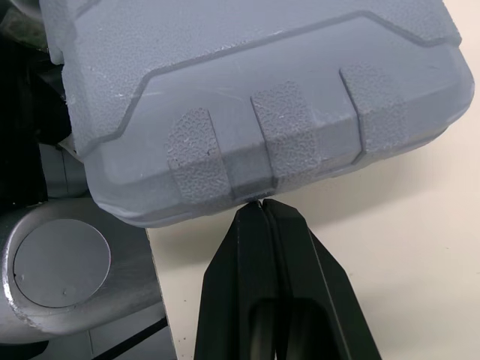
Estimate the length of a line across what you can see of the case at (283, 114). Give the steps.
Physical span ≈ 10.5 cm
Opposite edges: (70, 114), (463, 114)
Apparent span = 463 − 70 = 393 px
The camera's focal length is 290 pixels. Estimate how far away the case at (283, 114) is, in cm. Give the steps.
Distance = focal length × physical span / apparent span = 290 × 10.5 / 393 = 7.7 cm
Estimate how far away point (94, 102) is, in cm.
7.3
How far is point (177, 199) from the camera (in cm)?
7.4
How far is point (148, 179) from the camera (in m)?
0.07
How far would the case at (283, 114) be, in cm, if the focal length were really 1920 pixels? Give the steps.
Distance = focal length × physical span / apparent span = 1920 × 10.5 / 393 = 51.3 cm
